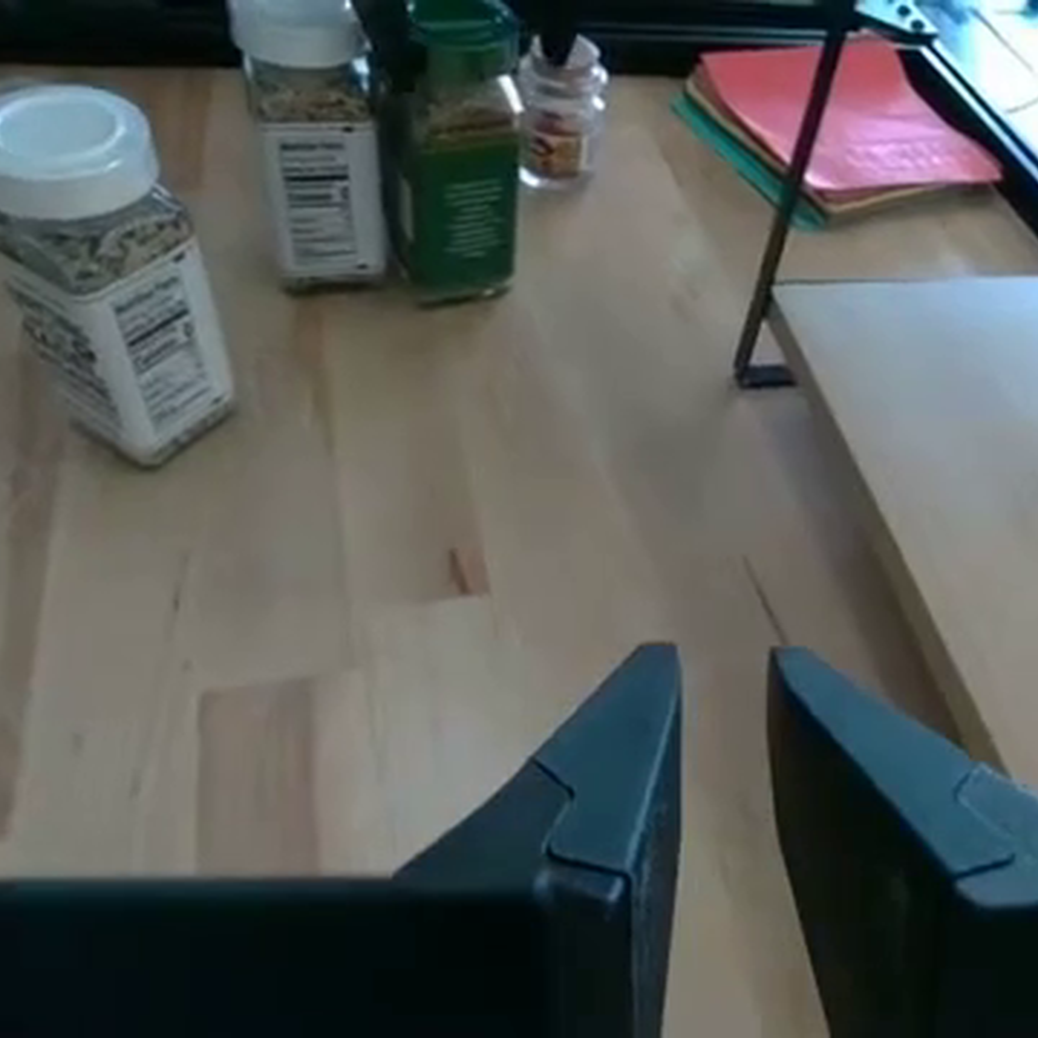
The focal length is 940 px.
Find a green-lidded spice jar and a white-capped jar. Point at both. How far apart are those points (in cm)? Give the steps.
Green-lidded spice jar: pixel (459, 113), depth ≈ 32.5 cm
White-capped jar: pixel (87, 226), depth ≈ 24.9 cm
Gap in the image plane ≈ 10.6 cm
Depth gap = 32.5 - 24.9 = 7.6 cm
Straight-line distance = sqrt(gap in the image plane^2 + depth gap^2) = sqrt(10.6^2 + 7.6^2) = 13.0 cm
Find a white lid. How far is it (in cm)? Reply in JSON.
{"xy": [56, 142], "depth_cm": 23.9}
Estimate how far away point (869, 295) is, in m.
0.355
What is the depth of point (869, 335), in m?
0.340
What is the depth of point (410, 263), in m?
0.369
